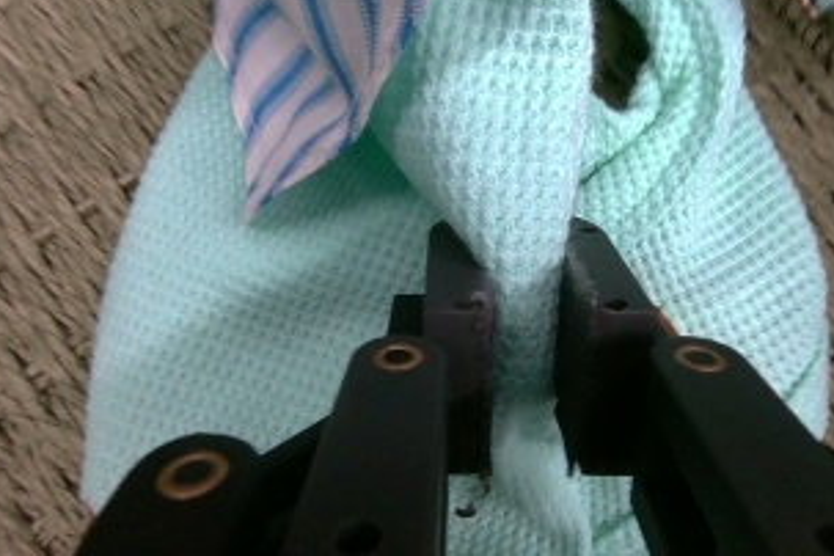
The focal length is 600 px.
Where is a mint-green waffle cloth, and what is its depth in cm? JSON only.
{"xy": [246, 304], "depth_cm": 9.9}
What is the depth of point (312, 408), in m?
0.096
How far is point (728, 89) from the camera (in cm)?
10.8
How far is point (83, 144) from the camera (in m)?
0.131
